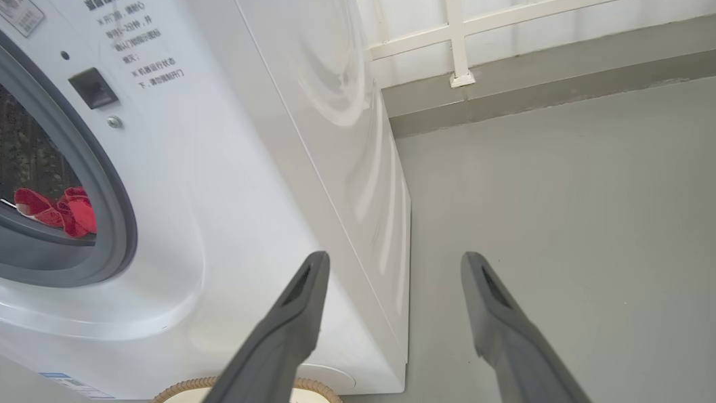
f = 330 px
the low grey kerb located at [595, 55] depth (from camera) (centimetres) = 85.9
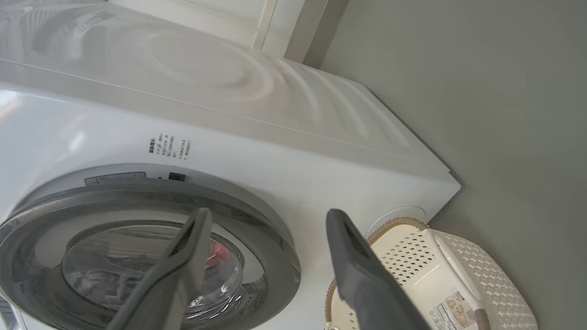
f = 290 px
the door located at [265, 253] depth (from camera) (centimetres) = 44.5
